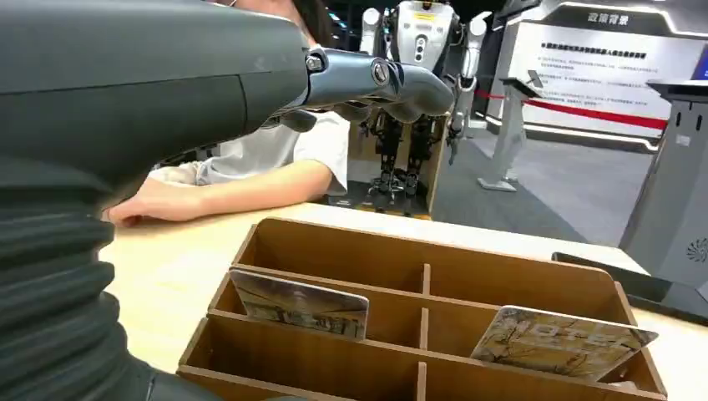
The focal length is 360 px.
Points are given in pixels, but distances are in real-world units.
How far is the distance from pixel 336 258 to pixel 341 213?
15.81 inches

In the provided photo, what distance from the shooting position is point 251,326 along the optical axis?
0.146 metres

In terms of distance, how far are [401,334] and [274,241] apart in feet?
0.258

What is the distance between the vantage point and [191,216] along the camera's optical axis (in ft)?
1.602

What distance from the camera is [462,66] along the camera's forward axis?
1.908m

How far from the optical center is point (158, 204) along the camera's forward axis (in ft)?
1.506

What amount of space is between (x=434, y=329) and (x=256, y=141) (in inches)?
27.69

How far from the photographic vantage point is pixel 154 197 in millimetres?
459

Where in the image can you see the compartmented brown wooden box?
(435, 292)

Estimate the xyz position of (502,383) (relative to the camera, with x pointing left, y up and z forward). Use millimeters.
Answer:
(-55, -70, 138)

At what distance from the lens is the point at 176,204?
47.3 cm

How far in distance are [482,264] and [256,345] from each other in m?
0.110

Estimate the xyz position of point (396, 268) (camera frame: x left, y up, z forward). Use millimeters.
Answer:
(-19, -33, 181)

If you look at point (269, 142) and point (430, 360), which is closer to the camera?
point (430, 360)

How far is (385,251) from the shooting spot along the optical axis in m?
0.179

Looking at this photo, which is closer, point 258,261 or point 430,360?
point 430,360

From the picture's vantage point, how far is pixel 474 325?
0.156 meters
